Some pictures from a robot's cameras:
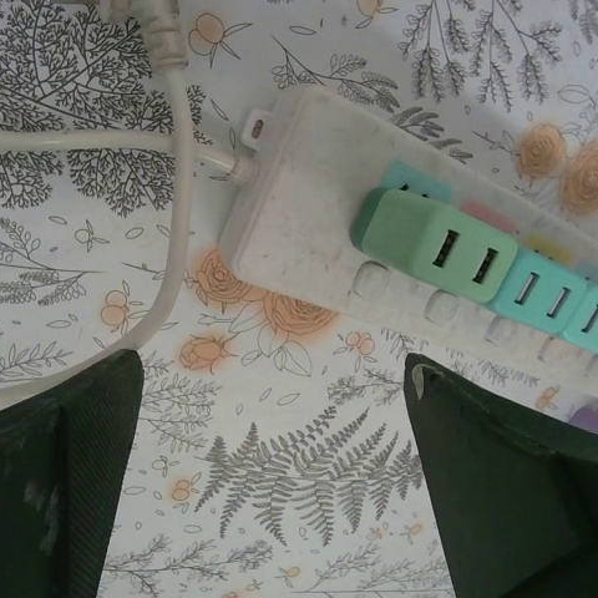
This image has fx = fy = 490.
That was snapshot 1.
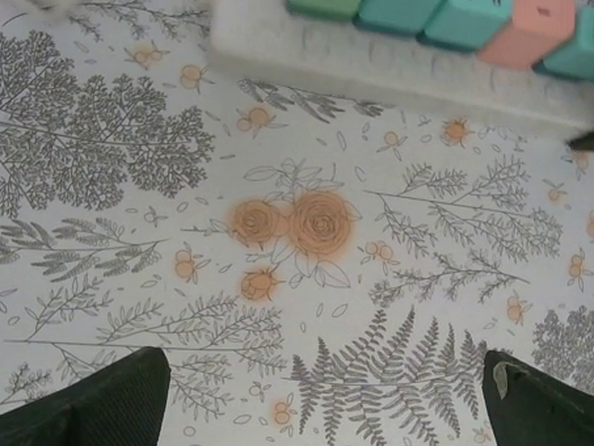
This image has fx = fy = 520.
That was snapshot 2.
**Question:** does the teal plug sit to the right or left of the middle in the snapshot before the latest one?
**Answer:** right

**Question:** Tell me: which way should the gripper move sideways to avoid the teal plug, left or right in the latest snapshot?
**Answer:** left

